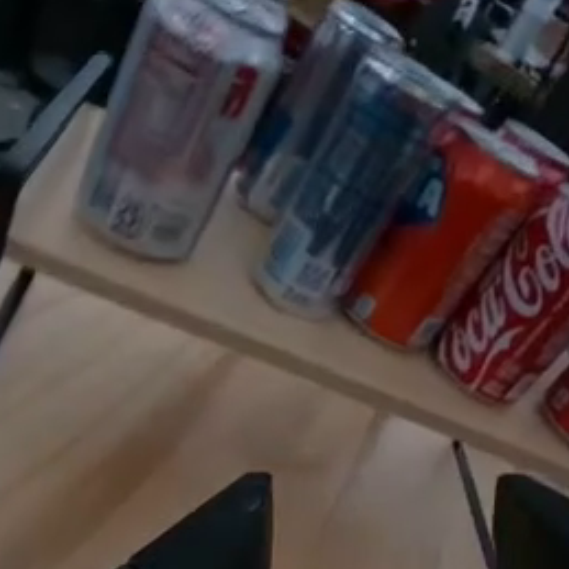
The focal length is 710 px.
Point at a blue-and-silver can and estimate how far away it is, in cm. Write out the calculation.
Pixel: (370, 152)
Edge pixels: (307, 163), (391, 207)
Size in the image = sqrt((391 - 307)**2 + (207 - 163)**2) = 95 px
True size ~ 4.7 cm
Depth = focal length * true size / size in the image = 710 * 4.7 / 95 = 35.1 cm
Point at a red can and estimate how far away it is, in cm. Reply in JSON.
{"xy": [561, 271], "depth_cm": 37.3}
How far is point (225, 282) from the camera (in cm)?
38.3
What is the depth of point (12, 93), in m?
2.752
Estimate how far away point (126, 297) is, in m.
0.338
